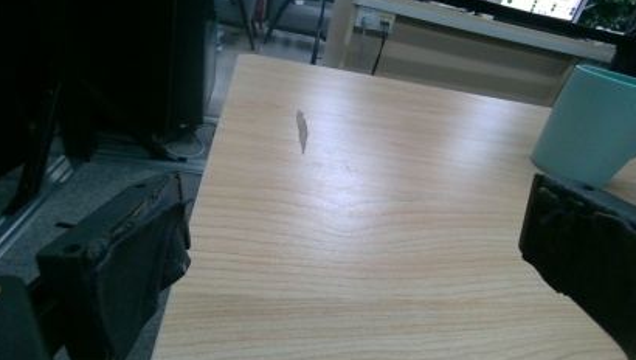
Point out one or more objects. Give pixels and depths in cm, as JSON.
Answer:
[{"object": "cup", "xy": [596, 123], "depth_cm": 30.4}]

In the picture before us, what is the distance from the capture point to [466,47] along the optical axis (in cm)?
154.8

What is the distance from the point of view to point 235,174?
0.229 meters

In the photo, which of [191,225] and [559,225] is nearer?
[559,225]

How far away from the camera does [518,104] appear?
0.592m

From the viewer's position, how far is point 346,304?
15.9cm

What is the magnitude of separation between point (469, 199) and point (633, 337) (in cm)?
20.9

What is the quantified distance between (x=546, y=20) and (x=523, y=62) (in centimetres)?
29.4

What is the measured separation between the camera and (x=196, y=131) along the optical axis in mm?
1553

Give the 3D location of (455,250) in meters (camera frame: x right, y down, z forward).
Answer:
(0.086, 0.044, 0.209)

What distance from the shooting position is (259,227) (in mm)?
191

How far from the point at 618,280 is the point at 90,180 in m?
1.375

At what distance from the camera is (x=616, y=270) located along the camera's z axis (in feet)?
0.226

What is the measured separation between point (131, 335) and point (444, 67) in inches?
69.23

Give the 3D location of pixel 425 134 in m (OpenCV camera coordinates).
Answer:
(0.118, -0.050, 0.368)

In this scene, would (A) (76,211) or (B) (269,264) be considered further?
(A) (76,211)

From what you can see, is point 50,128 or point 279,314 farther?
point 50,128

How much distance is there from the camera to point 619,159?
1.037ft
